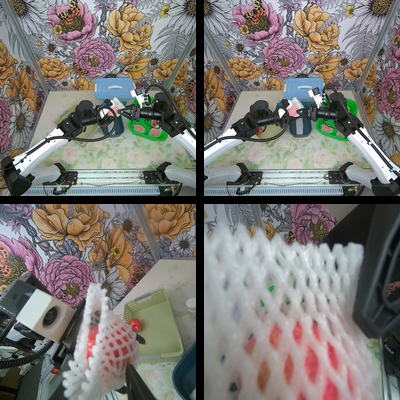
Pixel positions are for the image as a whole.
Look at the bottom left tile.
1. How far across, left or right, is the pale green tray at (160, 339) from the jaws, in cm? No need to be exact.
right: 24 centimetres
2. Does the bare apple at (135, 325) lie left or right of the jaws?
right
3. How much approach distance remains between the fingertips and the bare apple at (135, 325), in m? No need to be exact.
0.36 metres
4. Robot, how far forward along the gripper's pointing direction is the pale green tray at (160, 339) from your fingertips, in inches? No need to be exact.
11 inches
